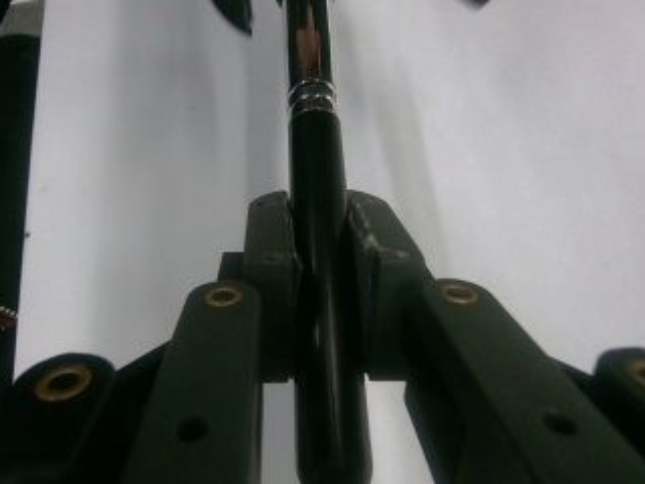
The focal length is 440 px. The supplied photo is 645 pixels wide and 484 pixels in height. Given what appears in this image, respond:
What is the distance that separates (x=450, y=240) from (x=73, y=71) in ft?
0.575

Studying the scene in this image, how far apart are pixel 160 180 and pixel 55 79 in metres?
0.074

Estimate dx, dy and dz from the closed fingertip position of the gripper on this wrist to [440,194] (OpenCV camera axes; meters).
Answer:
(0.044, -0.024, 0.054)

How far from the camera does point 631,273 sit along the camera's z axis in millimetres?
157

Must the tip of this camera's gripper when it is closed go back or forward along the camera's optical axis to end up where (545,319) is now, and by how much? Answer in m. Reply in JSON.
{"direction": "forward", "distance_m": 0.039}

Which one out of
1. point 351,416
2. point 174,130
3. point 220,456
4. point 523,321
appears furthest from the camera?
point 174,130

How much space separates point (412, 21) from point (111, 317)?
6.80 inches

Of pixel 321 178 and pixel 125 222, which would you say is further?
pixel 125 222

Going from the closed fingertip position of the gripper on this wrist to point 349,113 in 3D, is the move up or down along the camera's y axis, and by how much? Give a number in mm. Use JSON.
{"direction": "up", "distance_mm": 58}

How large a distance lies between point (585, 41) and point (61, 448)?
225 mm

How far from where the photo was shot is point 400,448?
0.138 metres

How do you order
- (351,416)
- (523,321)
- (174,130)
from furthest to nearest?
(174,130) > (523,321) > (351,416)

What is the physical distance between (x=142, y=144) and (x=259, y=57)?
62 mm

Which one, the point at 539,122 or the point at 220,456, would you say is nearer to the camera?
the point at 220,456

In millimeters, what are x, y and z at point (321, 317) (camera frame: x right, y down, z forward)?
(0, 13, 76)

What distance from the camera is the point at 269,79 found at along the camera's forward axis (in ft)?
0.601

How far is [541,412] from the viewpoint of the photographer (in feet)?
0.165

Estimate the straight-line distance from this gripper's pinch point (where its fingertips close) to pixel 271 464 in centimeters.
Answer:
6.6

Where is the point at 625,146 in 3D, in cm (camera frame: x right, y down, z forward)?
(11.3, -3.6, 17.4)

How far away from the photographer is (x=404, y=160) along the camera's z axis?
0.561 feet

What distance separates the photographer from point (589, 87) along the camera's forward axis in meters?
0.182

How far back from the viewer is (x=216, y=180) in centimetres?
16.8

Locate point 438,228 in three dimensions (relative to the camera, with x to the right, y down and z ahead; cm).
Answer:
(4.1, -0.5, 16.2)

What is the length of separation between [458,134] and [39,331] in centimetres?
17.2

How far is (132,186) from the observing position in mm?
166

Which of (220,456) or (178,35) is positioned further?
(178,35)

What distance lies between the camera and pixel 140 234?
16.0cm
